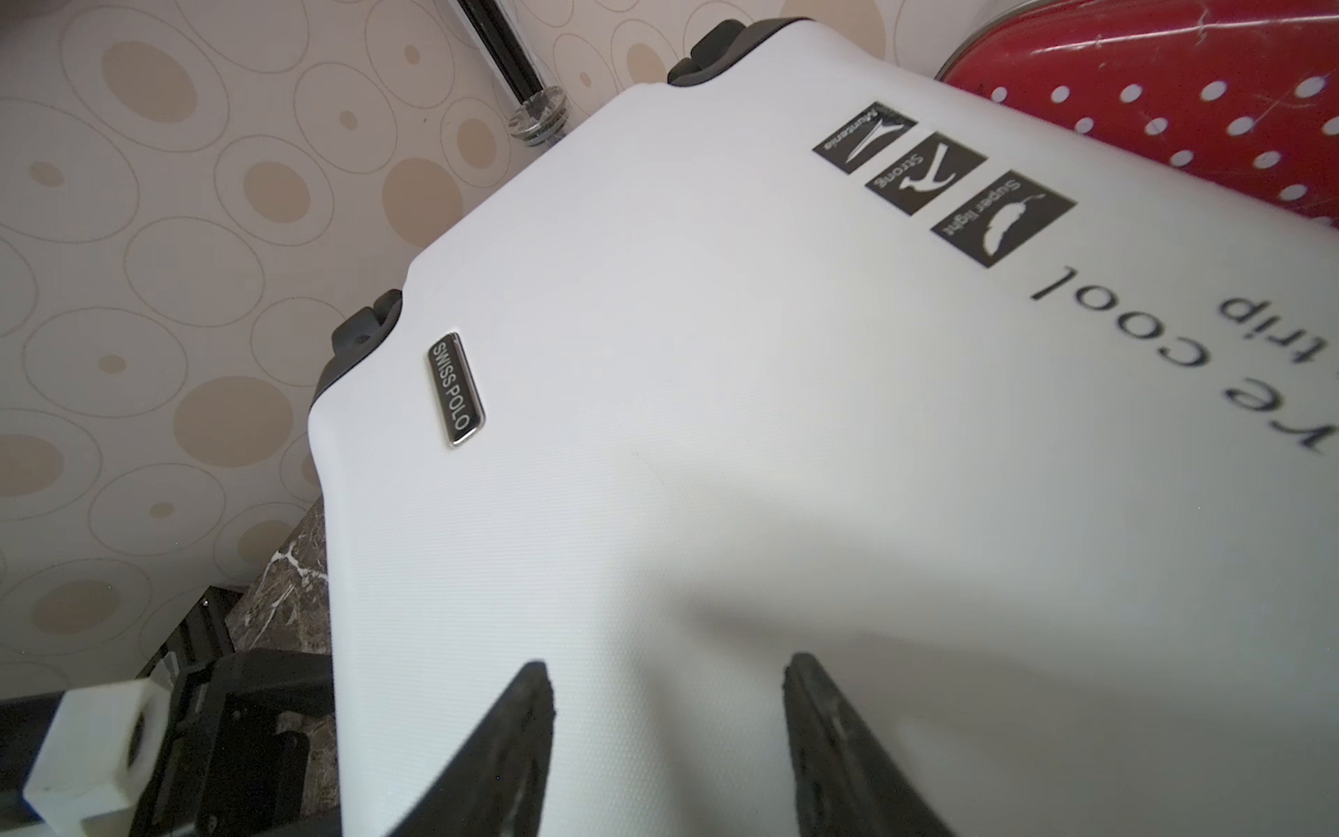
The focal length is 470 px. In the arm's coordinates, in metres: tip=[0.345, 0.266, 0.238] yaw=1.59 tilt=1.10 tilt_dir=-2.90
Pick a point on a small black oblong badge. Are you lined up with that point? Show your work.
Small black oblong badge: pixel (462, 411)
Spot straight below the gripper: (711, 695)
Gap right in the picture ≈ -0.094 m
Gap up in the picture ≈ 0.093 m
Picture right, in the arm's axes = (cos(yaw), sin(yaw)) = (cos(1.59), sin(1.59)) = (-0.019, 1.000)
Picture up, in the arm's axes = (-sin(yaw), cos(yaw)) = (-1.000, -0.019)
Move = gap right × picture right + gap up × picture up = -0.094 × (-0.019, 1.000) + 0.093 × (-1.000, -0.019) = (-0.091, -0.096) m
Goal = tip + move = (0.345, 0.266) + (-0.091, -0.096) = (0.254, 0.170) m
Distance to move = √((-0.091)² + (-0.096)²) = 0.132 m
Lined up (within 0.02 m)? 0.132 ≥ 0.02, so no
